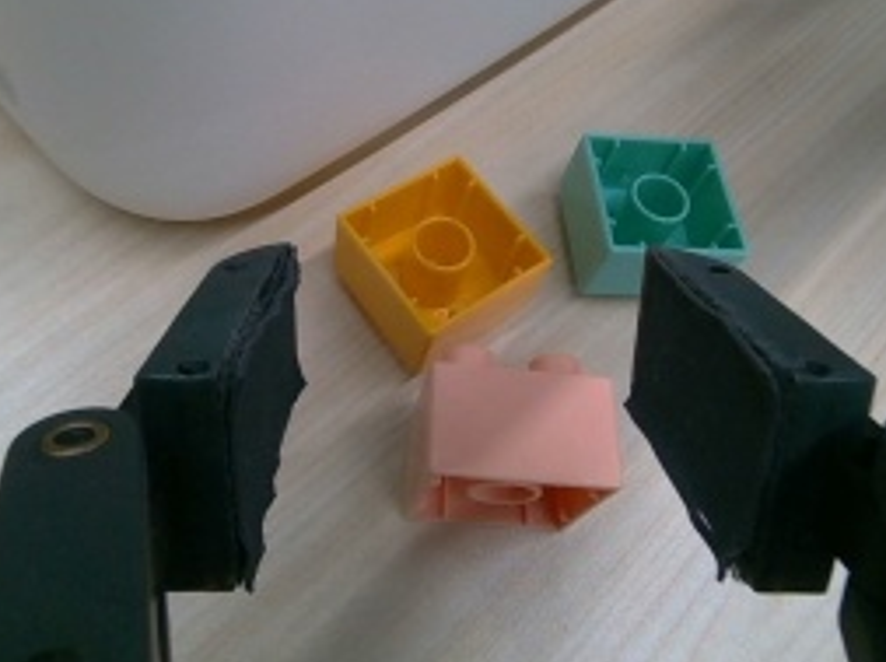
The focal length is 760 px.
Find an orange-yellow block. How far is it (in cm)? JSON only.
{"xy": [443, 257], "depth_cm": 15.8}
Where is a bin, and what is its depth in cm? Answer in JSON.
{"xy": [278, 8], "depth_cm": 12.4}
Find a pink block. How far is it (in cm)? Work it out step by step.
Pixel: (516, 436)
Edges: (422, 430), (618, 443)
Size in pixels = √((618 - 422)² + (443 - 430)²) = 196 px
True size ≈ 3.3 cm
Distance from the camera = focal length × true size / size in pixels = 760 × 3.3 / 196 = 12.8 cm
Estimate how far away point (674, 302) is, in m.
0.09
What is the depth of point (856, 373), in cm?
7.2
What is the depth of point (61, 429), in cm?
7.1
